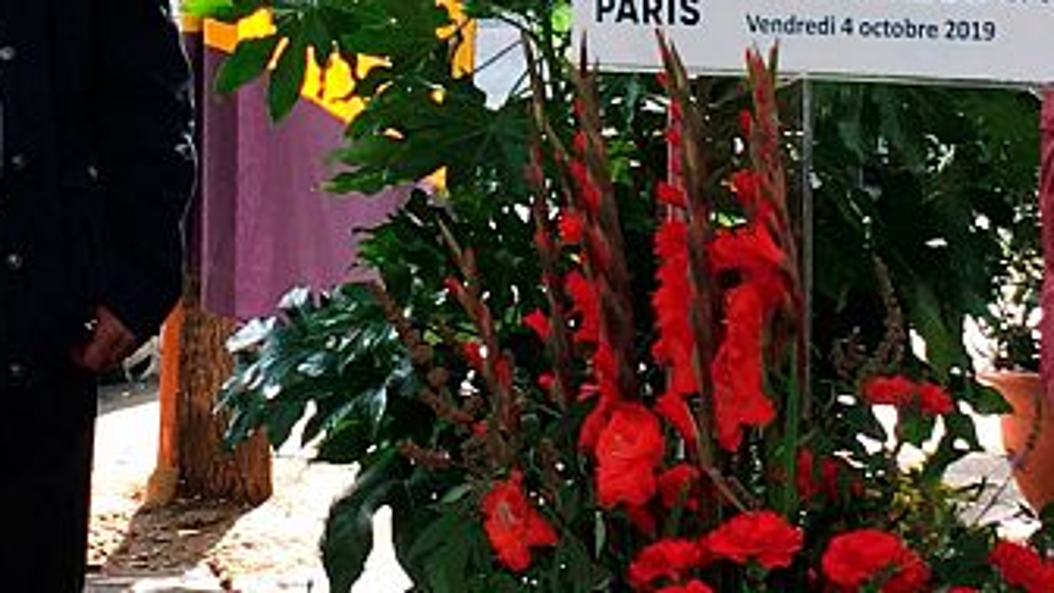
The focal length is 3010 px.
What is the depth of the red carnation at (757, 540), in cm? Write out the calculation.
Endpoints: (703, 536), (798, 553)
Actual size: about 8.7 cm
Size in the image = sqrt((798 - 703)^2 + (553 - 536)^2) = 97 px
Distance = focal length * actual size / size in the image = 3010 * 8.7 / 97 = 270.0 cm
